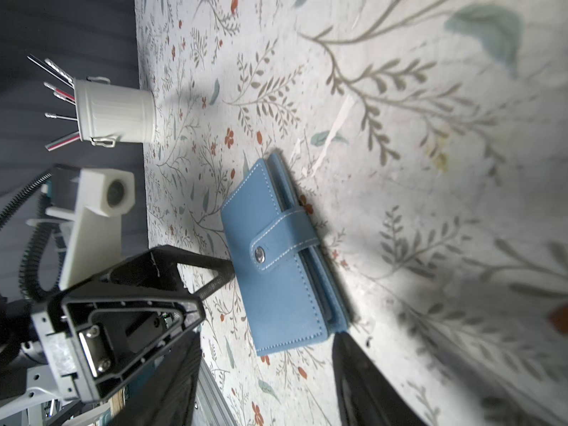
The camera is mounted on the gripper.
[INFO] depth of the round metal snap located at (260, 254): 15 cm
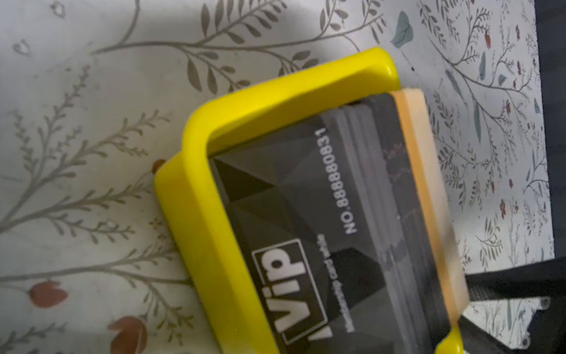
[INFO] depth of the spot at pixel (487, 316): 29 cm
